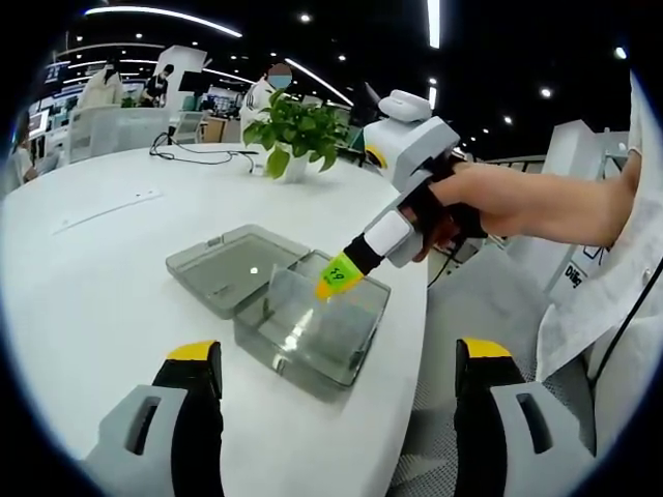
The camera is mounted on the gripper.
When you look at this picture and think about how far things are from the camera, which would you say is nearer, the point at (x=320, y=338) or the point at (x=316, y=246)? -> The point at (x=320, y=338)
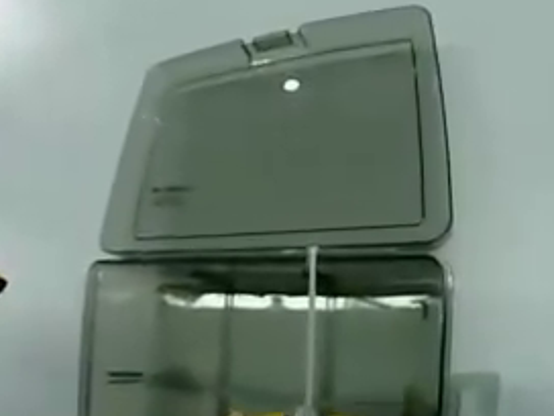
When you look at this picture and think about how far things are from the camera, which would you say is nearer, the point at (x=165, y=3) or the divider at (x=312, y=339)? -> The divider at (x=312, y=339)
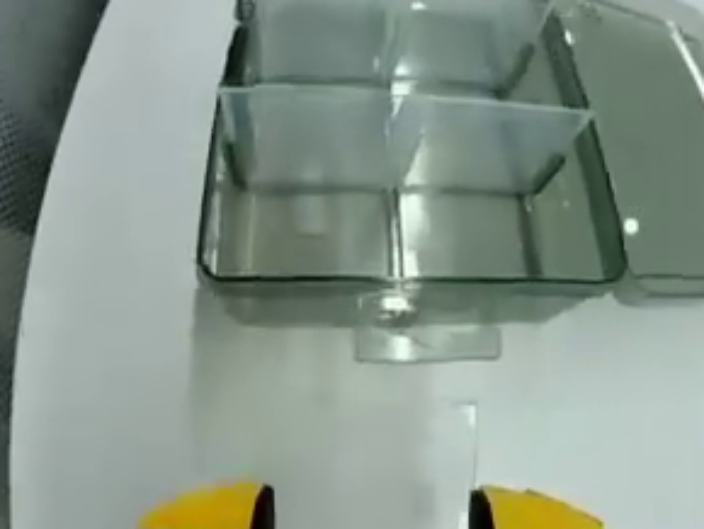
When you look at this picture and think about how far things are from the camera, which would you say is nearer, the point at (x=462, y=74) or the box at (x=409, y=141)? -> The box at (x=409, y=141)
